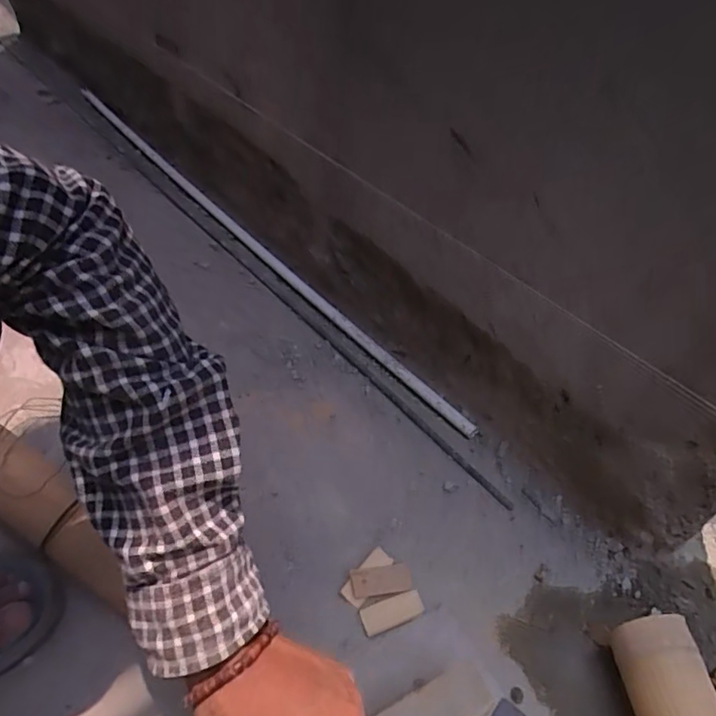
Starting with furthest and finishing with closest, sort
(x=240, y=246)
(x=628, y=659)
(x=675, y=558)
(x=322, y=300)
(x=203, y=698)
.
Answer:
(x=240, y=246) > (x=322, y=300) > (x=675, y=558) > (x=628, y=659) > (x=203, y=698)

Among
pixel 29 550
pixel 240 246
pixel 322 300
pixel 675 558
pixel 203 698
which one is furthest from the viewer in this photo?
pixel 240 246

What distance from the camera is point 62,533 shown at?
495 mm

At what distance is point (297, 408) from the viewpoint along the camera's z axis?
27.12 inches

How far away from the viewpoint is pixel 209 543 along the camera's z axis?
0.29 metres

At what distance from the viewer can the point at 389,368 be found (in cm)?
73.7

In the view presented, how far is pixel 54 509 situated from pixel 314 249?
471 mm

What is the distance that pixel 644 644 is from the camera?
460mm

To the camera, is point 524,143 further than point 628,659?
Yes

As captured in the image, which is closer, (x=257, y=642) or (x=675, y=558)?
(x=257, y=642)

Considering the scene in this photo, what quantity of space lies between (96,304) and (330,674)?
23.8cm

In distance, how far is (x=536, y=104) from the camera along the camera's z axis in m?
0.52

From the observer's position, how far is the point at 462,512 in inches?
23.80

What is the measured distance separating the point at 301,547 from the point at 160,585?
0.921 feet

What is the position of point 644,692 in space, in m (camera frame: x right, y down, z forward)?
(0.236, 0.276, 0.446)

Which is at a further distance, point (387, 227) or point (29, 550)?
point (387, 227)

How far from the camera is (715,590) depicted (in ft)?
1.86

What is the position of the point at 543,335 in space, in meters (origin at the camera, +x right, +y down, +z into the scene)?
(0.172, -0.021, 0.501)

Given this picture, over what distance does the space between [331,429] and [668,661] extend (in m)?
0.40

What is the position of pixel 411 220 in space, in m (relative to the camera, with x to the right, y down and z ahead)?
(0.057, -0.146, 0.572)

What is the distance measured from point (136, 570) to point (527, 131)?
0.54 m

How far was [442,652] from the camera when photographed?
19.43 inches

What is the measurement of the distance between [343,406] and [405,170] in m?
0.32
